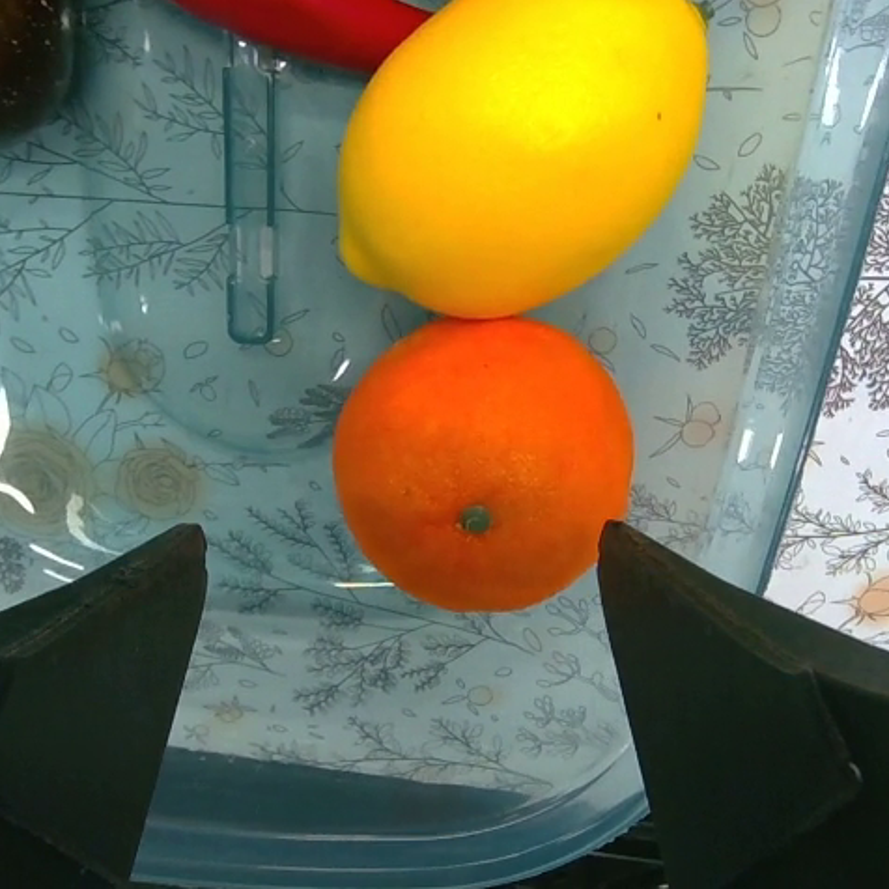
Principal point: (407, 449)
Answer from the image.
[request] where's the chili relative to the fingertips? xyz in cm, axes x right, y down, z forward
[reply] -1.2, -11.3, 1.5
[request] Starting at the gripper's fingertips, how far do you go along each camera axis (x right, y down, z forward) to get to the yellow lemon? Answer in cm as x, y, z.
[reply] 2.3, -7.9, -0.9
